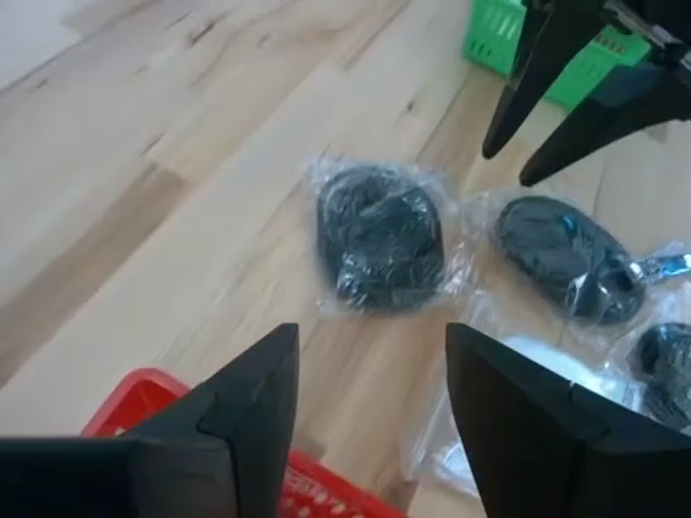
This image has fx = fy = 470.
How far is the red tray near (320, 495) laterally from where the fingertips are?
About 1.6 cm to the left.
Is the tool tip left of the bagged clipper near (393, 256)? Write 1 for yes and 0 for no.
1
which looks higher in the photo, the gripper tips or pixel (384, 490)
In the photo, the gripper tips appear higher than pixel (384, 490).
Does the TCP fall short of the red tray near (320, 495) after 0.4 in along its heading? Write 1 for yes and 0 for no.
1
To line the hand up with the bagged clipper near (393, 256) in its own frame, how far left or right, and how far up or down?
The gripper should go 2.0 cm to the right and 2.8 cm down.
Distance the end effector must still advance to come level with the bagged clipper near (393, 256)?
Something like 14.5 cm.
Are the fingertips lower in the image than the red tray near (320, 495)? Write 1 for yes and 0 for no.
0.
